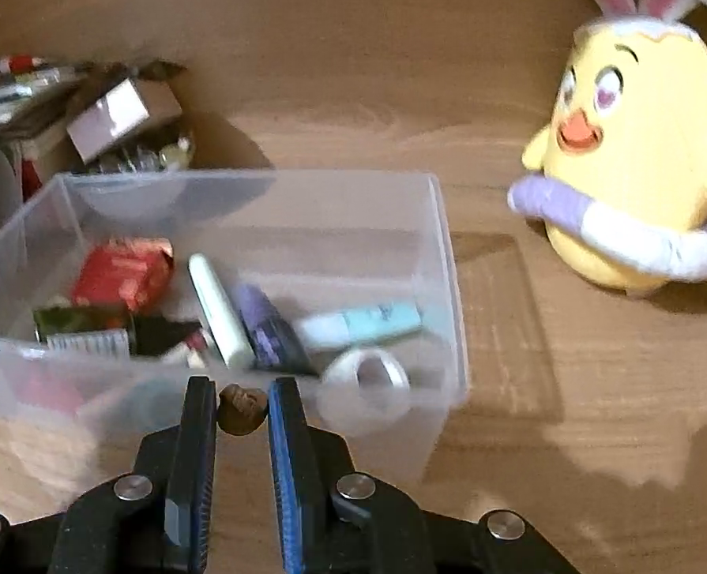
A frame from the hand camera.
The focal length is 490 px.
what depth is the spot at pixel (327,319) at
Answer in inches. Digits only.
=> 10.7
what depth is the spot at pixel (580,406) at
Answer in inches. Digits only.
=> 9.6
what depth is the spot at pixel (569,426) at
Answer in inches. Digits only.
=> 9.2
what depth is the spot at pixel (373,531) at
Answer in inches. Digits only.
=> 2.7
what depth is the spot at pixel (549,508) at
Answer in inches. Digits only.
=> 7.8
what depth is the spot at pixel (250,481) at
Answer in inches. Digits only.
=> 8.3
